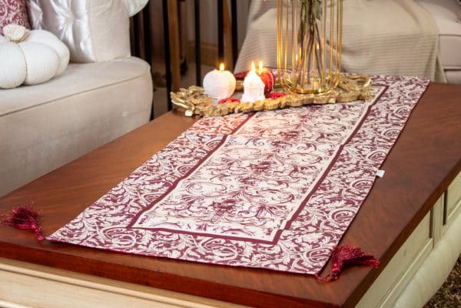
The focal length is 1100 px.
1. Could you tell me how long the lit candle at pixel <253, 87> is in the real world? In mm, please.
Probably 78 mm.
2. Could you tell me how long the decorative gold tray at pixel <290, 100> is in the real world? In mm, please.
Probably 402 mm.
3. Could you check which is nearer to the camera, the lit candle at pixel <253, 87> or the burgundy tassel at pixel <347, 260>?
That's the burgundy tassel.
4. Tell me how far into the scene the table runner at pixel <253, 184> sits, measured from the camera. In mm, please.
Approximately 1827 mm.
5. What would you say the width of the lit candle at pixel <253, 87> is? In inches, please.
Approximately 1.6 in.
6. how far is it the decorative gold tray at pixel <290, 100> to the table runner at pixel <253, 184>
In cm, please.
About 43.7 cm.
